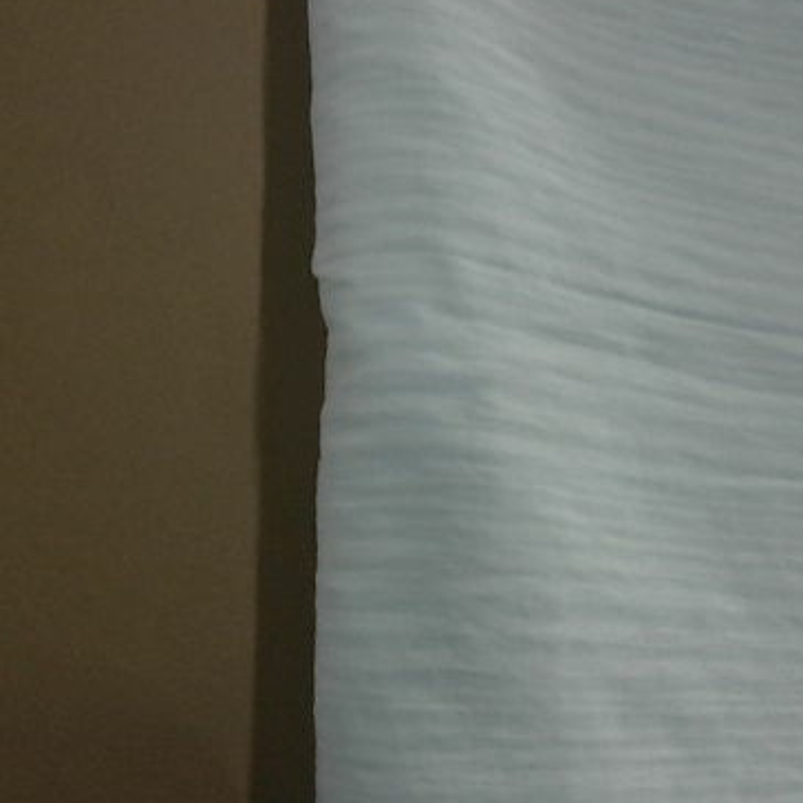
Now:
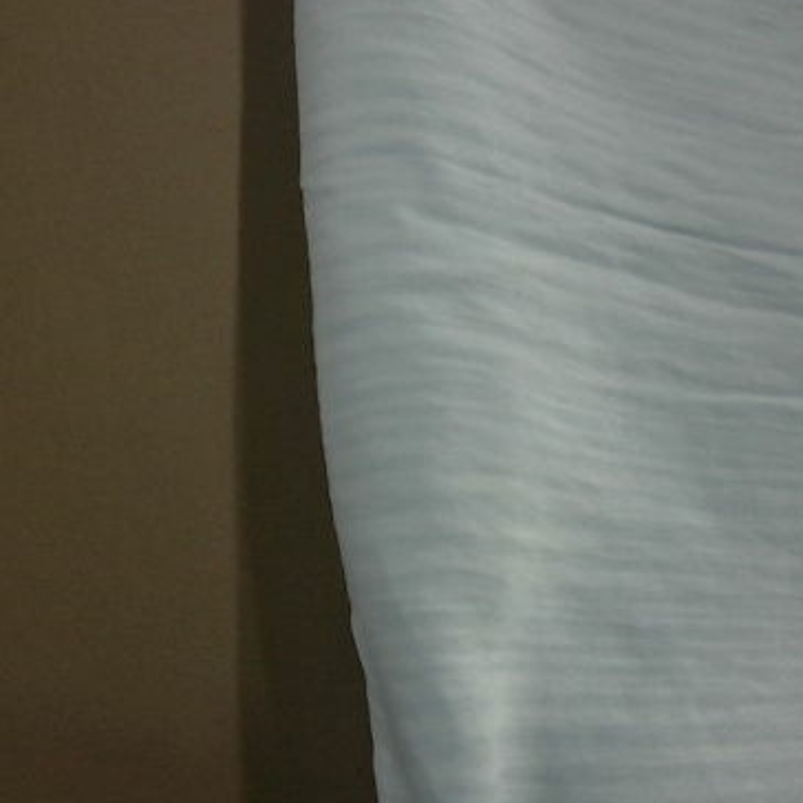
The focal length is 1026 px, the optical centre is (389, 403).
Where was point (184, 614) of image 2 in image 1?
[208, 696]
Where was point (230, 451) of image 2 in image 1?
[254, 533]
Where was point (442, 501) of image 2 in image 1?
[463, 591]
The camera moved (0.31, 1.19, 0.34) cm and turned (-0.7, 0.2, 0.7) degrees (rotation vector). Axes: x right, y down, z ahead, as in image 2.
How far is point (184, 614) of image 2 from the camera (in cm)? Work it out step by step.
Match in image 1: (208, 696)
Lens distortion: small
Without the rotation = (208, 696) rotated by (0.7, -0.2, -0.7) degrees = (208, 685)
Disparity in y = 685 - 614 = 71 px
Pixels from centre = 685 - 403 = 282 px
Depth = (focal length · move down - pixels from centre · move ahead) / disparity = (1026 · 1.19 - 282 · 0.34) / 71 = (1220.94 - 95.88) / 71 = 1125.06 / 71 = 15.8 cm
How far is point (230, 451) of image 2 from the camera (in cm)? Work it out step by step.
Match in image 1: (254, 533)
Lens distortion: small
Without the rotation = (254, 533) rotated by (0.7, -0.2, -0.7) degrees = (252, 522)
Disparity in y = 522 - 451 = 71 px
Pixels from centre = 522 - 403 = 119 px
Depth = (focal length · move down - pixels from centre · move ahead) / disparity = (1026 · 1.19 - 119 · 0.34) / 71 = (1220.94 - 40.46) / 71 = 1180.48 / 71 = 16.6 cm
